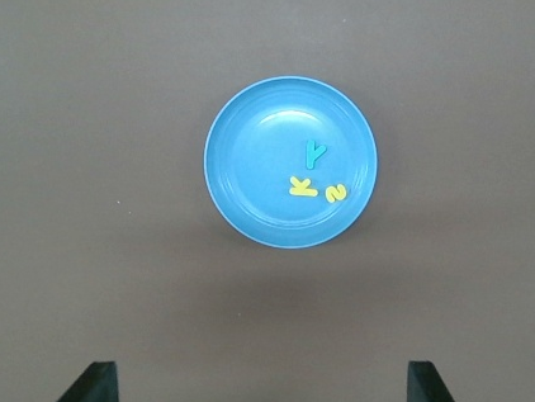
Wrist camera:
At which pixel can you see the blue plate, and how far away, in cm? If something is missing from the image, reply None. x=260, y=169, 58 cm
